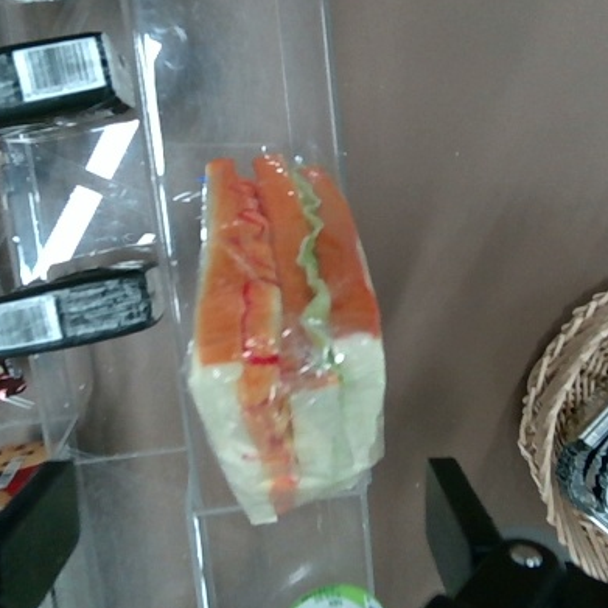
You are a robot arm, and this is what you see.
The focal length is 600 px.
Query: If the end effector should aim straight at the wrapped sandwich at (283, 338), what in-plane move is needed? No need to be exact.
Result: Jog 0.01 meters right and 0.03 meters up.
Query: Compute the depth of the wrapped sandwich at (283, 338) in camera coordinates. No need to be exact.
Result: Close to 0.15 meters.
